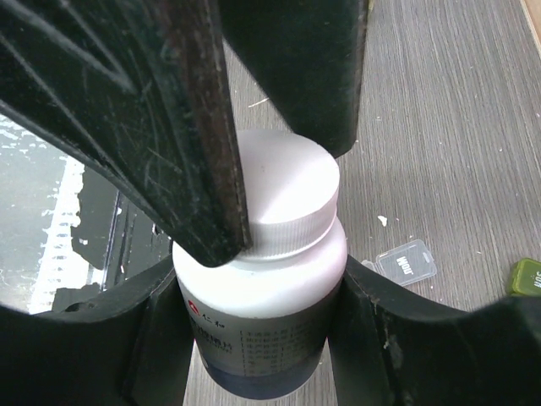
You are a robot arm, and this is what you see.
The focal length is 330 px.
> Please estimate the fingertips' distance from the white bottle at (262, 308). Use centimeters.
Roughly 6.6 cm.
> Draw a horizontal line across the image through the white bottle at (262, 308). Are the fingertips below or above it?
Above.
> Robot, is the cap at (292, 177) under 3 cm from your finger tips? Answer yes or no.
no
